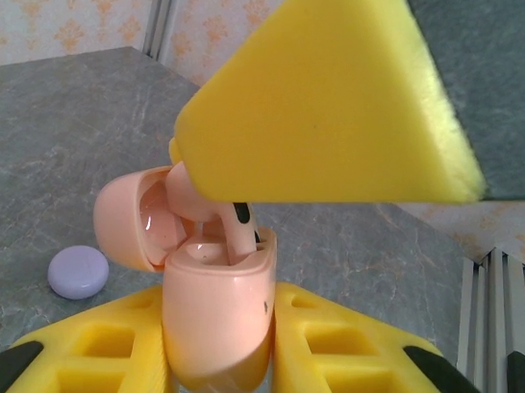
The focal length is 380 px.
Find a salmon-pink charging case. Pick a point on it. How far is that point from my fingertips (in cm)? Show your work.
Where the fingertips would meet: pixel (221, 303), depth ≈ 9.4 cm
Salmon-pink charging case: pixel (217, 306), depth ≈ 6.3 cm
Ahead = object depth − fingertip depth = 6.3 − 9.4 = -3.1 cm
Right of the fingertips ≈ -0.1 cm
Down from the fingertips ≈ -1.1 cm
Total distance = √(ahead² + right² + down²) = √((-3.1)² + (-0.1)² + (-1.1)²) = 3.3 cm
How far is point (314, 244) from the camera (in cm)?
46.4
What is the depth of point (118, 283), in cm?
34.0
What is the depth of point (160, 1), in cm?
75.9
